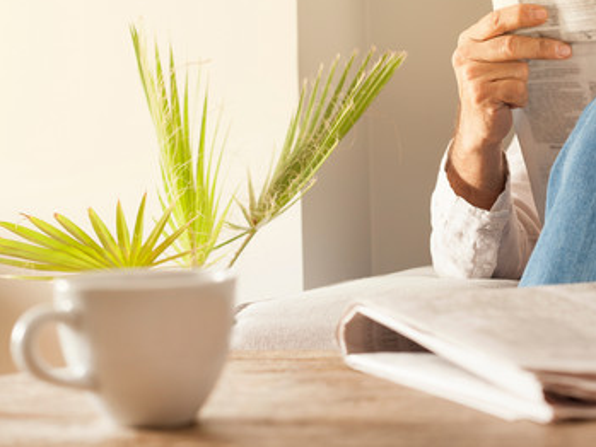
(1) How wide must the gripper open to fit around the white coffee mug at 137,342? Use centimeters.
Solution: 12 cm.
(2) What's farther from the viewpoint: the white coffee mug at 137,342 or the palm leaf at 183,154?
Solution: The palm leaf.
